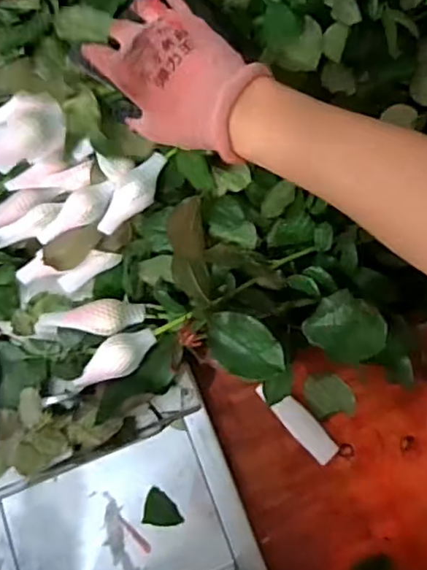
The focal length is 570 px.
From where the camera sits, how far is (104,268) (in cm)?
55.5

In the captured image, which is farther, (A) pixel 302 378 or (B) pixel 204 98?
(A) pixel 302 378

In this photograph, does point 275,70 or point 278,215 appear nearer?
point 275,70

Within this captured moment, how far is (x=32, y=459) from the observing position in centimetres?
50.5

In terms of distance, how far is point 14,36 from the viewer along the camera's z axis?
481mm

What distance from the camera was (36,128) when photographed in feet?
1.37

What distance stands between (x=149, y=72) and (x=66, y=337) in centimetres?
26.9

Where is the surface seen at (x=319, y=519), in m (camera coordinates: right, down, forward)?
(0.095, 0.210, 0.533)

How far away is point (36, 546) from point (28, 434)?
0.10 metres

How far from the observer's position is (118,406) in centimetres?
50.7

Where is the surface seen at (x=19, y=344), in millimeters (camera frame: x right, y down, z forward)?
(-185, 56, 553)

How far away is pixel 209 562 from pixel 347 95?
41.8 cm

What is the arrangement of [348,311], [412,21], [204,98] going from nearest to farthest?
1. [204,98]
2. [348,311]
3. [412,21]

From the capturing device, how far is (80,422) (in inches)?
20.47

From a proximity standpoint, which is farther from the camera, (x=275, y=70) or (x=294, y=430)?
(x=294, y=430)

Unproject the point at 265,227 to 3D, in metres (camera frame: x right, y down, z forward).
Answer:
(0.050, -0.056, 0.548)

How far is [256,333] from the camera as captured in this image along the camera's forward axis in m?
0.46

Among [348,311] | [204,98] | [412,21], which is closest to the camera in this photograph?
[204,98]

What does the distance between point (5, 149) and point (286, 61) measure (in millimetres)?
235

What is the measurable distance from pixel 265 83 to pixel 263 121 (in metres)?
0.03

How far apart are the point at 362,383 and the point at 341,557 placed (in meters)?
0.15

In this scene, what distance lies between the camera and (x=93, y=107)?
41.6cm

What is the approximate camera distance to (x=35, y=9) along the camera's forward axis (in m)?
0.48
